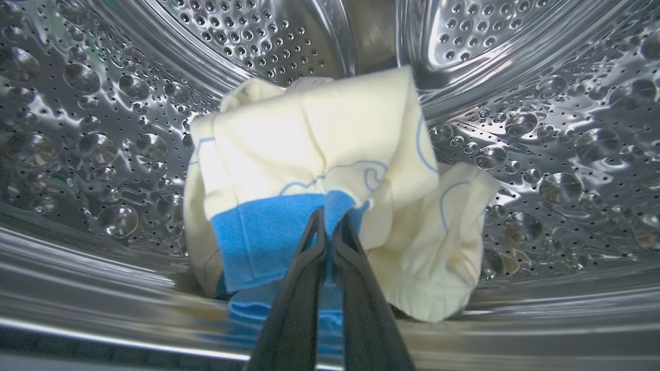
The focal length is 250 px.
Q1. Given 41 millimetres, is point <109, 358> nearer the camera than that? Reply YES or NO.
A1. NO

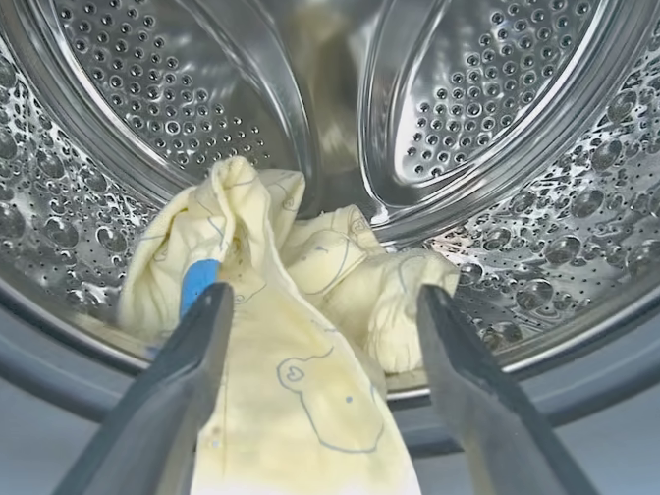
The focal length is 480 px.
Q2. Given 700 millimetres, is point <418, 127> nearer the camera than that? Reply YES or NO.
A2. YES

